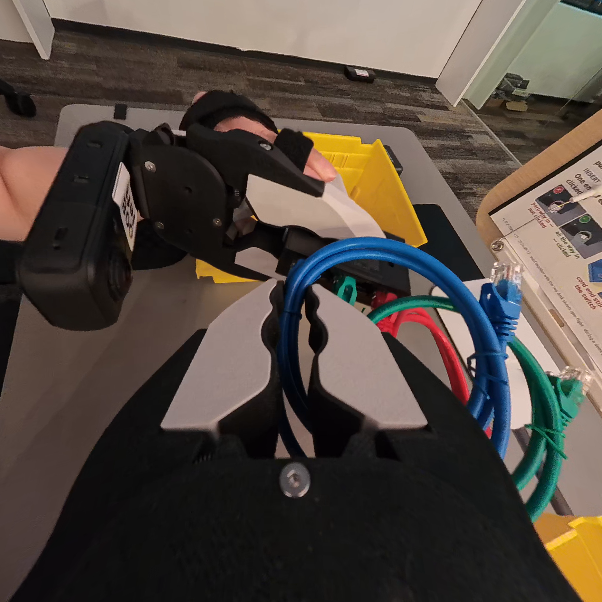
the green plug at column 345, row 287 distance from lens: 157 millimetres
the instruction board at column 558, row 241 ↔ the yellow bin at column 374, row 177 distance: 261 millimetres
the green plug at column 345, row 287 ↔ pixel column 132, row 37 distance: 2939 millimetres
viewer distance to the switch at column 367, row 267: 158 millimetres
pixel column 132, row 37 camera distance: 1922 millimetres
